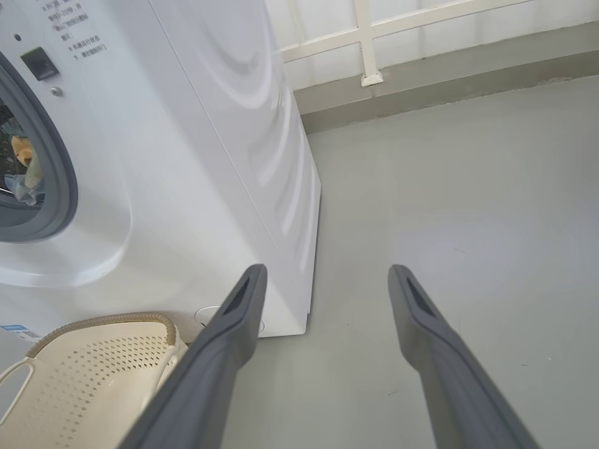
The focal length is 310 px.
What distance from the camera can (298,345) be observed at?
18.32 inches

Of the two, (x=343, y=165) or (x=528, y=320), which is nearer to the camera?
(x=528, y=320)

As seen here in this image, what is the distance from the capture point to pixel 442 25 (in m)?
0.898

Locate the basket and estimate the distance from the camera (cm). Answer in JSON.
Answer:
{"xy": [99, 368], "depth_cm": 53.5}

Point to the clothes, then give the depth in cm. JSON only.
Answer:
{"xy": [32, 176], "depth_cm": 37.4}

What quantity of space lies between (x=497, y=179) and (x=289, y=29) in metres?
0.714

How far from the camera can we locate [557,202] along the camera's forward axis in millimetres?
485

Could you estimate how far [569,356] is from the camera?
32.6 cm

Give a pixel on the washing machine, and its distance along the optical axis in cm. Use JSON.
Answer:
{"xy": [180, 162], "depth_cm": 26.6}

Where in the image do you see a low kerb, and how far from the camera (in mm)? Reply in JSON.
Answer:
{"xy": [479, 55], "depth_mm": 871}

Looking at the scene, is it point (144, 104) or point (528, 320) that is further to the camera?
point (528, 320)

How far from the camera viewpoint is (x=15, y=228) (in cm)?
38.6

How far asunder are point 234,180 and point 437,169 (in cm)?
51.8

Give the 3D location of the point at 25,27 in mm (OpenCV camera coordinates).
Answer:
(-199, -144, 219)

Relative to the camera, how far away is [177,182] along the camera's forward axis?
0.281 metres

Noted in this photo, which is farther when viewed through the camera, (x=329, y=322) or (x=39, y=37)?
(x=329, y=322)

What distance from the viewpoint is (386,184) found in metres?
0.681

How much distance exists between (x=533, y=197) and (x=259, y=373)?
0.550 meters

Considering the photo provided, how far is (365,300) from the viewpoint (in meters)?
0.481

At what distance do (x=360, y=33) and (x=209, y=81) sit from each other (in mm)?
734

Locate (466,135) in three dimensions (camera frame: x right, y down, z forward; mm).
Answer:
(410, -218, 719)
